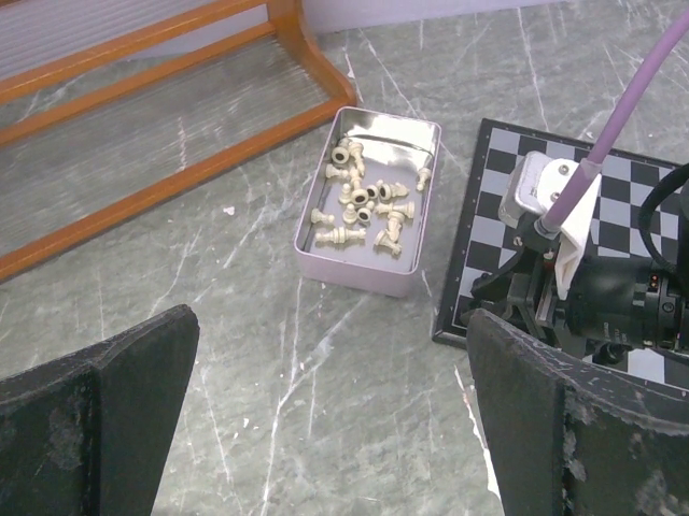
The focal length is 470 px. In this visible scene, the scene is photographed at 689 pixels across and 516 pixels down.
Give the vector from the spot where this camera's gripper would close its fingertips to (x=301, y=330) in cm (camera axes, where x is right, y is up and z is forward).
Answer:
(-3.6, -5.0, 29.0)

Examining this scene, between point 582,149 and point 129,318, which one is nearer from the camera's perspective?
point 129,318

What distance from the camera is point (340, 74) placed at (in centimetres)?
55.8

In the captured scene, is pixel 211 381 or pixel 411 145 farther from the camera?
pixel 411 145

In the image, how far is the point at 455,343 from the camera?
1.387 feet

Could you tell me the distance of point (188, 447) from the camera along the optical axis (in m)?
0.389

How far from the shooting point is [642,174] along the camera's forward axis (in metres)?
0.511

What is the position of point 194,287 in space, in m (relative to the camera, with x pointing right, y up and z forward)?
(-0.148, -0.029, 0.459)

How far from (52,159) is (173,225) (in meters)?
0.176

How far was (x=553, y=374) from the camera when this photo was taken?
0.293 feet

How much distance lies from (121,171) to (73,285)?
0.141 meters

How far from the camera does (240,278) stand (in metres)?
0.465

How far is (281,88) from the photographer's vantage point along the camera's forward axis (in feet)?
1.930

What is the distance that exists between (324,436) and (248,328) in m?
0.122

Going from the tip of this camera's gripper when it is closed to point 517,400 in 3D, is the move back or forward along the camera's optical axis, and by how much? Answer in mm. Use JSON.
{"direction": "back", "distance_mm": 44}

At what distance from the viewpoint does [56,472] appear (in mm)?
78

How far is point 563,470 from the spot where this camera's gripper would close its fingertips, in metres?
0.082

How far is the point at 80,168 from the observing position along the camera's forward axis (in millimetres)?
525

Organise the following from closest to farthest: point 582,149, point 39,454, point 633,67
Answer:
1. point 39,454
2. point 582,149
3. point 633,67

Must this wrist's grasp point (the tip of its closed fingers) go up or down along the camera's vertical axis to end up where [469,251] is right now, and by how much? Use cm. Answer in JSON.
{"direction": "up", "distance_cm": 2.5}

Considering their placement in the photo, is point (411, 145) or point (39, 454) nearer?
point (39, 454)

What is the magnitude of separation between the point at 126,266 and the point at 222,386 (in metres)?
0.164

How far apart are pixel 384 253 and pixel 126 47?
0.298 meters

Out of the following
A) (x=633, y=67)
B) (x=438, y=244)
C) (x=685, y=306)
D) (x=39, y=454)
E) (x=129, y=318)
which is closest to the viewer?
(x=39, y=454)

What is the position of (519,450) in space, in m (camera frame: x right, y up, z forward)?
(0.039, -0.043, 0.103)

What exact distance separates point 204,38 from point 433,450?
56.5 cm

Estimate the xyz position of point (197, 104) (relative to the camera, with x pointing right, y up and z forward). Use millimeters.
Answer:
(-181, 189, 573)
